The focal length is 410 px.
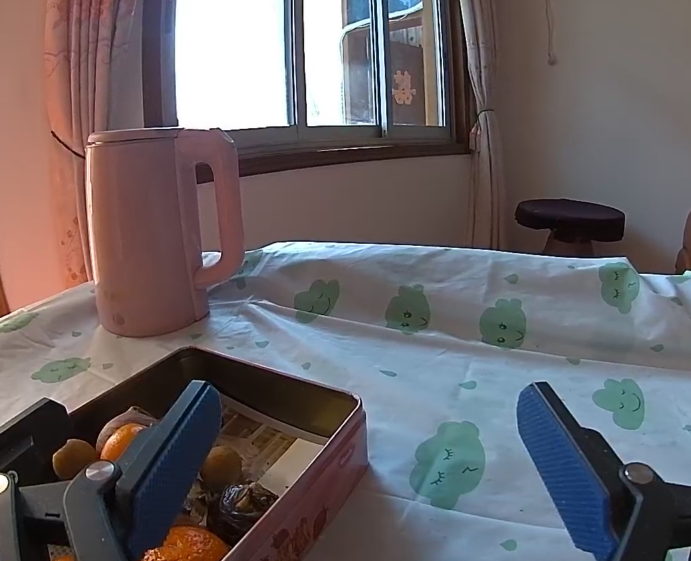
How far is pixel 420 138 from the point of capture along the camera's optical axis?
6.640ft

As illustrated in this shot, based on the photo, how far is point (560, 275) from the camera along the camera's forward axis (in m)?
0.356

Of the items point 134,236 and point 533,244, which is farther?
point 533,244

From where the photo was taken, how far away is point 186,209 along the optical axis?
0.399 m

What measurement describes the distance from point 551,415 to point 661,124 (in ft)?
8.133

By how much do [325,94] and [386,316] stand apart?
143.3 cm

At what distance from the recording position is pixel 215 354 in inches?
10.79

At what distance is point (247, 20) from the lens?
4.019ft

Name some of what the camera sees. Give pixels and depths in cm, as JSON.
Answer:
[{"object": "dark stool", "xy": [570, 220], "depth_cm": 172.0}, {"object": "tin", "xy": [296, 507], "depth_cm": 15.9}]

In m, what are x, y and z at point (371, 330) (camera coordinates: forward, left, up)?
(0.379, -0.024, -0.046)

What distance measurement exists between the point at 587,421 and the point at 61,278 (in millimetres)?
1127

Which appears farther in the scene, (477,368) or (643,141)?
(643,141)

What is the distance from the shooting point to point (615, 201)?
197.2 cm

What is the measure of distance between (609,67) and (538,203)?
969mm

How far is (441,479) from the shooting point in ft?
0.687

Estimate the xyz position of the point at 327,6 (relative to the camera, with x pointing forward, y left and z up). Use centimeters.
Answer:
(146.4, 9.3, 116.4)

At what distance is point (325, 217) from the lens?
156.3cm

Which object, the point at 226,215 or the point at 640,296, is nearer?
the point at 640,296
